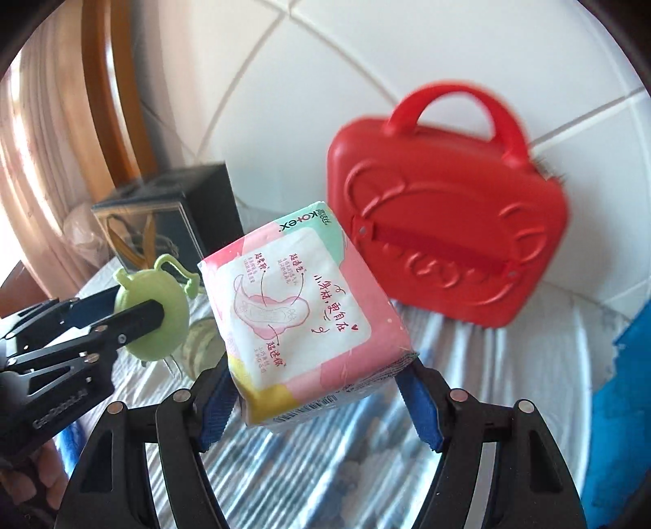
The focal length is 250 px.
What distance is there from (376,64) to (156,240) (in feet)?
1.410

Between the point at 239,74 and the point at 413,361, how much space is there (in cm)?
52.0

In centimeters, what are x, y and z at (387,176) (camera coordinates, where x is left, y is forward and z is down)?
(-6.6, 22.4, -9.8)

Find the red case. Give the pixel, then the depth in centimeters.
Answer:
(448, 232), 23.0 centimeters

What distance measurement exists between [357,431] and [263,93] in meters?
0.538

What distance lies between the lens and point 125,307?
0.427 feet

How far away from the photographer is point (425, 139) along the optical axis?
202 mm

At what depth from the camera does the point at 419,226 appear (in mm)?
242

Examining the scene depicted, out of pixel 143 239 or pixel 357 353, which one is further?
pixel 143 239

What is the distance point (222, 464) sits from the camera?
0.206 meters

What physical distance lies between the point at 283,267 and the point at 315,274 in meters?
0.013

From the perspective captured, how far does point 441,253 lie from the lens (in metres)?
0.249

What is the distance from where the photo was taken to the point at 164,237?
323mm

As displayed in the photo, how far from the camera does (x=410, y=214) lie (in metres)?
0.238

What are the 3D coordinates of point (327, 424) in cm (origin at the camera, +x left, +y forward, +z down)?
(-0.8, 24.3, 16.1)

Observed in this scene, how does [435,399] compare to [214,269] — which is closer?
[435,399]

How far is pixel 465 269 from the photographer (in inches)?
9.70

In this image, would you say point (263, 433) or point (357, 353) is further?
point (263, 433)
